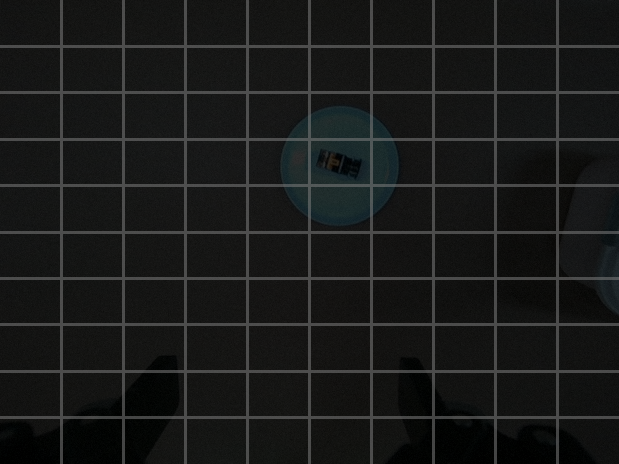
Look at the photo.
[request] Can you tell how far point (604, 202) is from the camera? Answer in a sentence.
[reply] I'd say 487 millimetres.
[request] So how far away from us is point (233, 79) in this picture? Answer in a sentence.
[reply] It's about 598 millimetres away.
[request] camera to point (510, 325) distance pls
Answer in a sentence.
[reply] That's 623 millimetres.
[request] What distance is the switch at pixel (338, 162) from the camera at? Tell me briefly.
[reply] Around 568 millimetres.
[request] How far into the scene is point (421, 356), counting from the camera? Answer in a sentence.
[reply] Its depth is about 640 millimetres.
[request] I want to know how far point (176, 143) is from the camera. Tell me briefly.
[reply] 617 millimetres from the camera.
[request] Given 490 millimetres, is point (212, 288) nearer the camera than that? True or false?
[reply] False.
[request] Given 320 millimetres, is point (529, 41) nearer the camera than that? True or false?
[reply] False.
